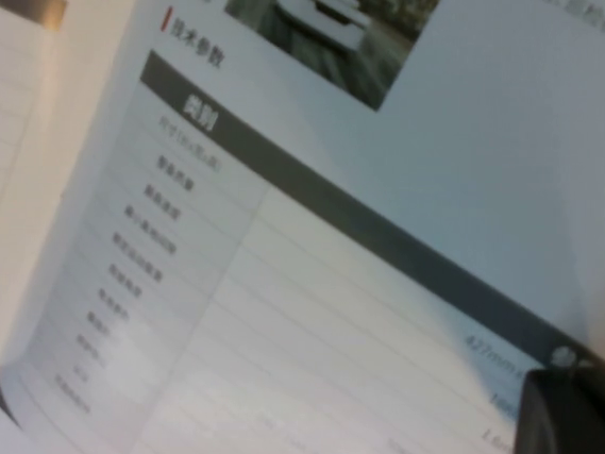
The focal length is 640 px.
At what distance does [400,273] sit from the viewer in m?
0.122

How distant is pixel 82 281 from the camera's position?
6.51 inches

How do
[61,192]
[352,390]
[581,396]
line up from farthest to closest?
[61,192] → [352,390] → [581,396]

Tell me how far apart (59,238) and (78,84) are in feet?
0.134

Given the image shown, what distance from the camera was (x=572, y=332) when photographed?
0.111 m

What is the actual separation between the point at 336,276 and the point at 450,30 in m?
0.050

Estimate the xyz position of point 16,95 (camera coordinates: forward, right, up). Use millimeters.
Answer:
(161, -70, 32)

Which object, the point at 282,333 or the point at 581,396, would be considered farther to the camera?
the point at 282,333

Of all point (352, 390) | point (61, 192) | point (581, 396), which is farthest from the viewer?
point (61, 192)

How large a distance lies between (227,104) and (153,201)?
0.098 feet

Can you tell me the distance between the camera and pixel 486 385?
11.9 cm

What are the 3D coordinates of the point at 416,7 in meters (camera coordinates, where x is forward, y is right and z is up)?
(0.116, 0.020, 0.039)

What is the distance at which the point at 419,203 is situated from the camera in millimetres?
119

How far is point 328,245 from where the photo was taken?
12.8cm

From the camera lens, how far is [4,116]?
163 mm

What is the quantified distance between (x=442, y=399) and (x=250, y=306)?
0.044m

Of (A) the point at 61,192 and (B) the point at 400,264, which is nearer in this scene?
(B) the point at 400,264

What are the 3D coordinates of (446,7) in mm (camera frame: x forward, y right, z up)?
(113, 25, 38)

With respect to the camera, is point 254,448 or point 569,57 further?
point 254,448

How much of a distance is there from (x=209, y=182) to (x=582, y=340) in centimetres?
8.0

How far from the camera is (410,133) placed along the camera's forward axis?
0.389ft

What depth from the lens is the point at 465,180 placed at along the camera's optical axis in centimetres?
11.6

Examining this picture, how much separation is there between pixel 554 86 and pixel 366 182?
0.119ft
